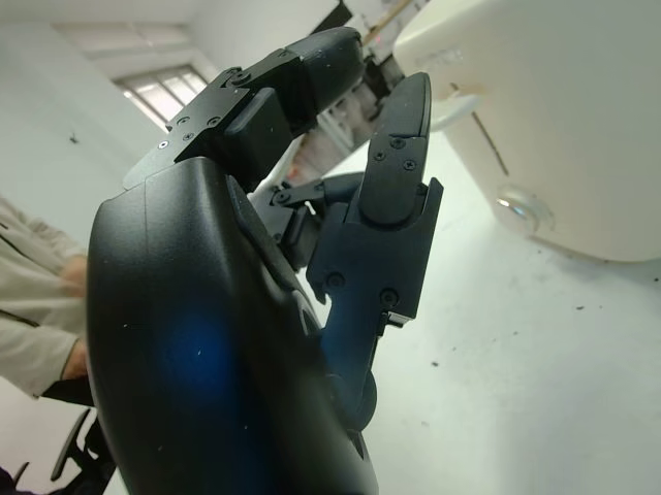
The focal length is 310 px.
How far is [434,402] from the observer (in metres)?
0.177

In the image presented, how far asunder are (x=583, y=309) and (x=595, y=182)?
69 millimetres

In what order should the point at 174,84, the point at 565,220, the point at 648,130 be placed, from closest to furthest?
the point at 648,130 → the point at 565,220 → the point at 174,84

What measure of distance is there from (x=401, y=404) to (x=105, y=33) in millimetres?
3970

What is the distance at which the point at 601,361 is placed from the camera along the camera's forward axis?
134 millimetres

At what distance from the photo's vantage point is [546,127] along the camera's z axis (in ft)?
0.407

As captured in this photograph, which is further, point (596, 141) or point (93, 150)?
point (93, 150)

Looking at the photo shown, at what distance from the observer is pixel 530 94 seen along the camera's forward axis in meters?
0.118

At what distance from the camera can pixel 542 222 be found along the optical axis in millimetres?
161

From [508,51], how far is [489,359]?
5.97 inches

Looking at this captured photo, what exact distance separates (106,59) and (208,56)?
1604 mm

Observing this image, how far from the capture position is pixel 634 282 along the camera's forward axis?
0.483ft

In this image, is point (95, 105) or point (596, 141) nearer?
point (596, 141)

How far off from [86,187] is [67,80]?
0.877 metres

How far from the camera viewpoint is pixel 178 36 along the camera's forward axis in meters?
3.737

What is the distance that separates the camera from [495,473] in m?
0.133

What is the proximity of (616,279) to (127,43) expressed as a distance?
4058 mm

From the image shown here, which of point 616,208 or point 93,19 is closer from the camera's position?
point 616,208

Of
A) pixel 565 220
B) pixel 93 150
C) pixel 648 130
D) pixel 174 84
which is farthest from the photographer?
pixel 174 84

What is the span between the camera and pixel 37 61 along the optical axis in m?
2.119

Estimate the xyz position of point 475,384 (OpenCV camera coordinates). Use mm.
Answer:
(84, 79, 168)

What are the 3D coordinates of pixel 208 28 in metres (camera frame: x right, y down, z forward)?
(-1.446, -2.674, 3.858)

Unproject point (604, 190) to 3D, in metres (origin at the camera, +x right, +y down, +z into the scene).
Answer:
(0.118, -0.021, 0.127)
